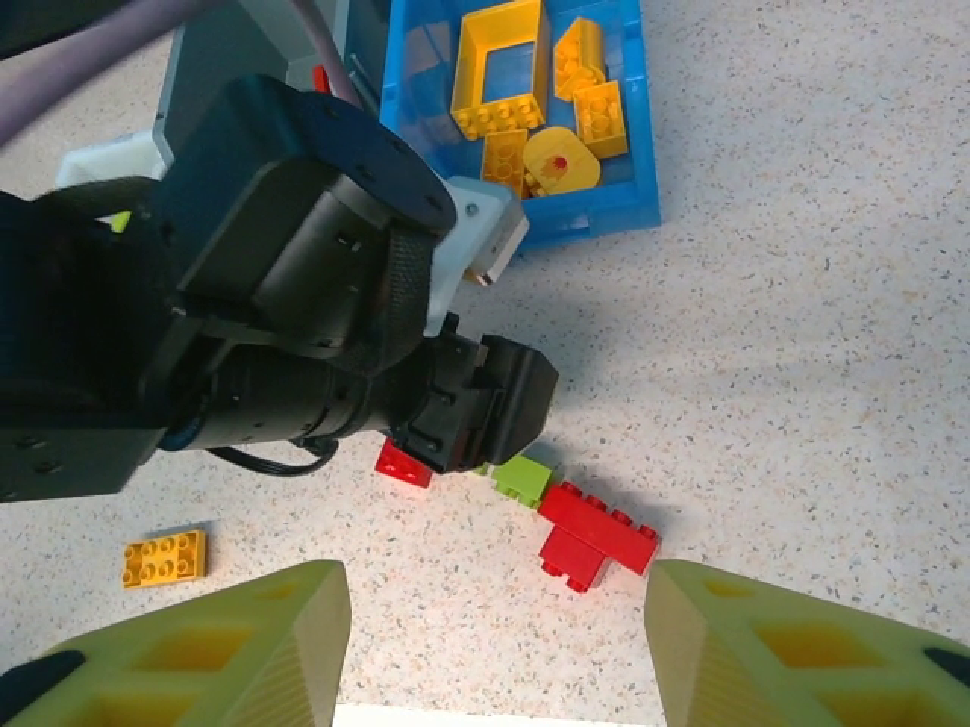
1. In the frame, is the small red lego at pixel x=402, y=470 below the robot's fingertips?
no
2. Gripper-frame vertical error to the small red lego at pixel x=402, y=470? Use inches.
5.9 inches down
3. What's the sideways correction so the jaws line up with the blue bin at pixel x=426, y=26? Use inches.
1.8 inches left
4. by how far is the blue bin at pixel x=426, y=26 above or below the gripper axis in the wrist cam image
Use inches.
4.1 inches up
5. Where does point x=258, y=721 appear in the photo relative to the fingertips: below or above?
below
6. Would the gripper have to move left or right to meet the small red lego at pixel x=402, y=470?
left
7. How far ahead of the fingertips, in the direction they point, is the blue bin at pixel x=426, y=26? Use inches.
15.7 inches
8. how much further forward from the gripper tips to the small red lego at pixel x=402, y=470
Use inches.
9.4 inches
